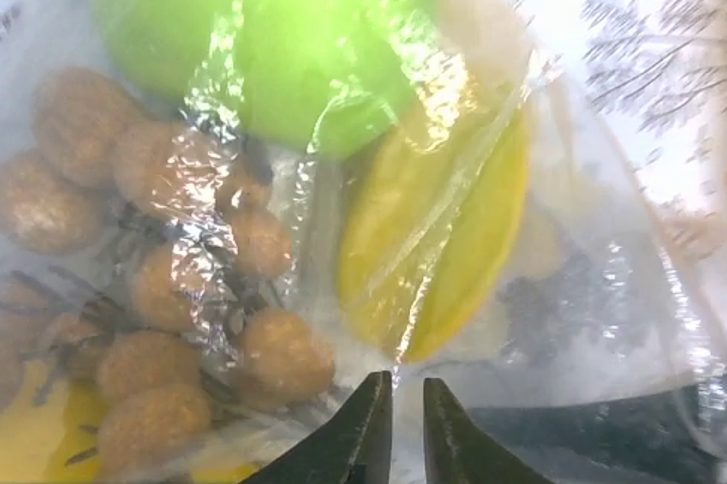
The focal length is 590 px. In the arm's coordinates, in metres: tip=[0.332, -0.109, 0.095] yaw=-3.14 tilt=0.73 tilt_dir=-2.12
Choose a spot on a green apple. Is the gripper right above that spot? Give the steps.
Green apple: at (301, 47)
Where the gripper would land: (363, 352)
Gap right in the picture ≈ -0.016 m
Gap up in the picture ≈ 0.083 m
Picture right, in the arm's axes = (cos(yaw), sin(yaw)) = (cos(-3.14), sin(-3.14)) = (-1.000, -0.002)
Picture up, in the arm's axes = (-sin(yaw), cos(yaw)) = (0.002, -1.000)
Move = gap right × picture right + gap up × picture up = -0.016 × (-1.000, -0.002) + 0.083 × (0.002, -1.000) = (0.016, -0.083) m
New position = tip + move = (0.332, -0.109) + (0.016, -0.083) = (0.348, -0.192) m
Distance to move = √(0.016² + (-0.083)²) = 0.085 m
Lined up (within 0.02 m)? 0.085 ≥ 0.02, so no
